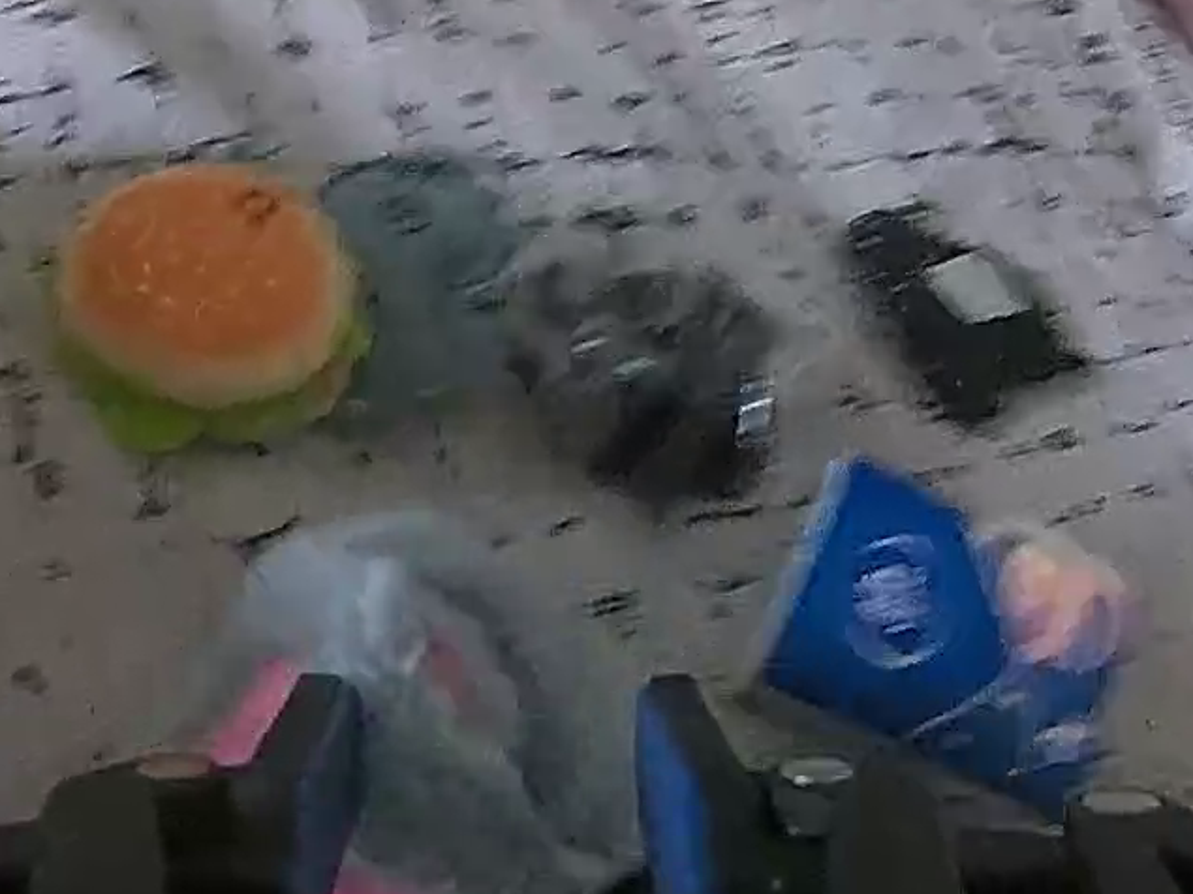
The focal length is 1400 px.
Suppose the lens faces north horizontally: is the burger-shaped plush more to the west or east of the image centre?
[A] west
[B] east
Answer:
A
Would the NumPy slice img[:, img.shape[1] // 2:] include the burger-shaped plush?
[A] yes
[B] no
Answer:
B
